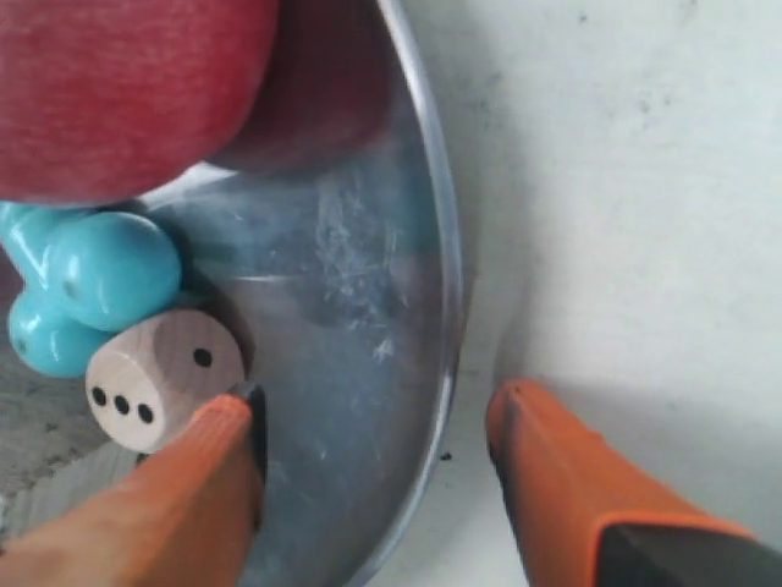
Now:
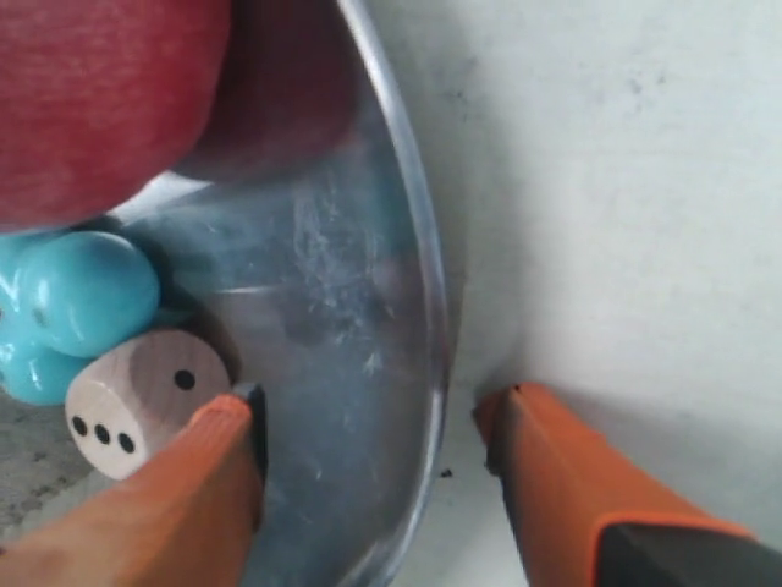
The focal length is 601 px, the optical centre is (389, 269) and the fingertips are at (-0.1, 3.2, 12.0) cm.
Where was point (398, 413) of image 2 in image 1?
[406, 396]
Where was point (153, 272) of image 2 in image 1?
[177, 255]
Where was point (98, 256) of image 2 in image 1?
[128, 235]
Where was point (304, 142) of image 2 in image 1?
[335, 140]
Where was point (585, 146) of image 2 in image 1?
[596, 157]
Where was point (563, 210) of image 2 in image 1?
[571, 215]
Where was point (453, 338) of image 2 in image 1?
[463, 328]
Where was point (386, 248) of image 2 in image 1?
[406, 243]
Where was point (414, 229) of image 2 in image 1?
[438, 227]
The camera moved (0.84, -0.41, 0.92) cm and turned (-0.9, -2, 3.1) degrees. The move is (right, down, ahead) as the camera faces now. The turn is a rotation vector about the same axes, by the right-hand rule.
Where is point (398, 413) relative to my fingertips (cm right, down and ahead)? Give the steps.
Match in image 1: (406, 396)
Lens distortion: small
Corrected for the turn = (406, 396) rotated by (0.9, 2, -3.1) degrees = (434, 385)
Disparity in x = 434 − 398 = 36 px
Pixels from centre = 434 − 389 = 45 px
Depth = (focal length × move right − pixels from centre × move ahead) ÷ disparity = (601 × 0.84 − 45 × 0.92) ÷ 36 = (504.84 − 41.4) ÷ 36 = 463.44 ÷ 36 = 12.9 cm
Right of the camera = (x − centre x) × depth ÷ focal length = (398 − 389) × 12.9 ÷ 601 = 0.2 cm
Down from the camera = (y − centre y) × depth ÷ focal length = (413 − 269) × 12.9 ÷ 601 = 3.1 cm
Offset = (right, down, depth) − fingertips = (0.2, 3.1, 12.9) − (-0.1, 3.2, 12.0) = (0.3, -0.1, 0.9) cm
Would the fingertips close on that exact spot? maybe
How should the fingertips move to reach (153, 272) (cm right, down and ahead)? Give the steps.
Match in image 1: (177, 255)
Lens distortion: small
Corrected for the turn = (177, 255) rotated by (0.9, 2, -3.1) degrees = (200, 257)
Disparity in x = 200 − 153 = 47 px
Pixels from centre = 200 − 389 = -189 px
Depth = (focal length × move right − pixels from centre × move ahead) ÷ disparity = (601 × 0.84 − (-189) × 0.92) ÷ 47 = (504.84 − (-173.88)) ÷ 47 = 678.72 ÷ 47 = 14.4 cm
Right of the camera = (x − centre x) × depth ÷ focal length = (153 − 389) × 14.4 ÷ 601 = -5.7 cm
Down from the camera = (y − centre y) × depth ÷ focal length = (272 − 269) × 14.4 ÷ 601 = 0.1 cm
Offset = (right, down, depth) − fingertips = (-5.7, 0.1, 14.4) − (-0.1, 3.2, 12.0) = (-5.6, -3.1, 2.4) cm
Would the fingertips close on that exact spot? no
